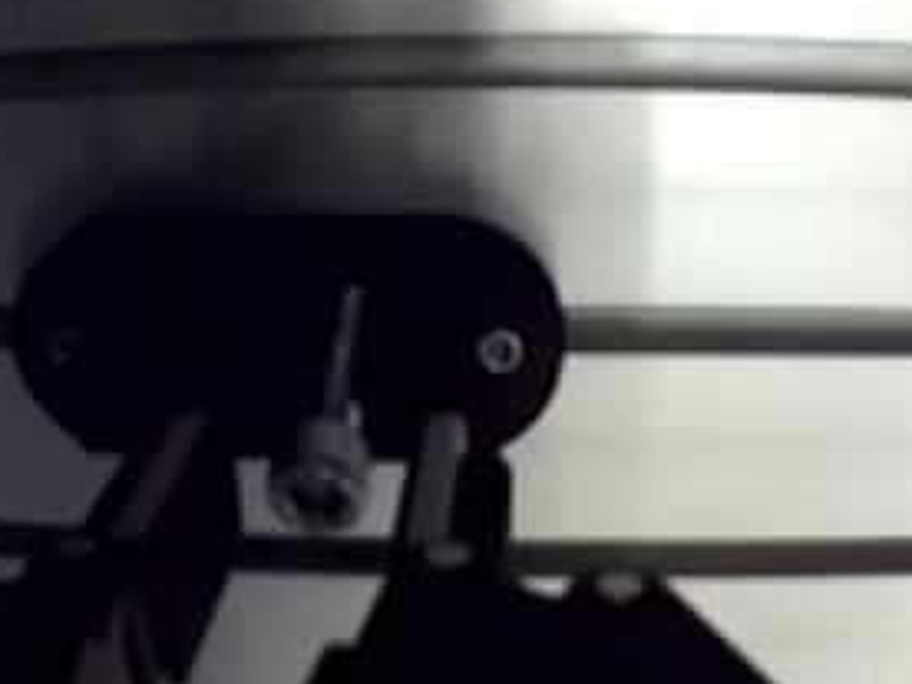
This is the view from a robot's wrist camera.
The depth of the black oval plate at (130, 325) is 221 mm.
